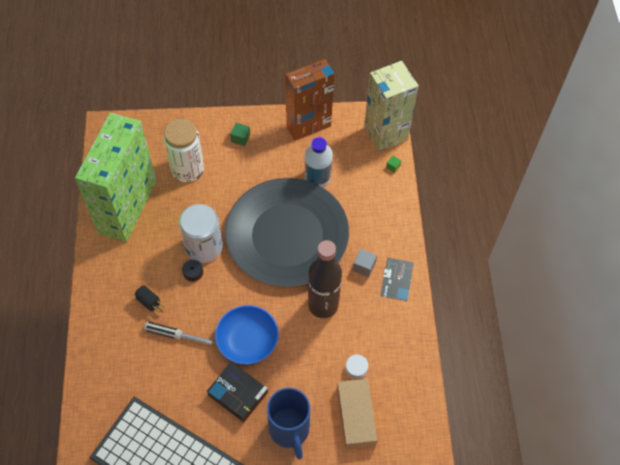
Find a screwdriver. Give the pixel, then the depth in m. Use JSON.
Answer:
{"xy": [173, 332], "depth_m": 1.614}

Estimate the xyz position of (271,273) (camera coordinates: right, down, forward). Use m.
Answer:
(-0.074, 0.080, 1.683)

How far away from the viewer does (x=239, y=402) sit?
154.2 cm

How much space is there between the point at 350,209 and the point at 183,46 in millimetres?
1511

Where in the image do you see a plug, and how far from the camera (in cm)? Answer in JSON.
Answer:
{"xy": [148, 298], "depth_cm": 162.8}

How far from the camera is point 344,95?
2952 millimetres

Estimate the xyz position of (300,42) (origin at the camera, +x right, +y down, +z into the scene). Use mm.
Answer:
(-32, -672, 3062)

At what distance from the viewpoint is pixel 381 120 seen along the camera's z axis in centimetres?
175.0

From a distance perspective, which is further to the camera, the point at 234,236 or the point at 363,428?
the point at 234,236

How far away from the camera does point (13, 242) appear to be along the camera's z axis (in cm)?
266.4

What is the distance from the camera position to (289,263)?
1.704 metres

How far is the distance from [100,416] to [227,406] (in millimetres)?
231

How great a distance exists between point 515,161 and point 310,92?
1.294 m

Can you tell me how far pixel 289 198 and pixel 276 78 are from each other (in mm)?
1297

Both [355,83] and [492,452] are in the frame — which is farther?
[355,83]

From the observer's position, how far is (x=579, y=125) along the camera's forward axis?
1.812 meters

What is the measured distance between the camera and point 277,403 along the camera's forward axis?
151.5 centimetres

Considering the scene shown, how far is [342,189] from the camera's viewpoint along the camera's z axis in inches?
70.52

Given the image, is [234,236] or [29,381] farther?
[29,381]
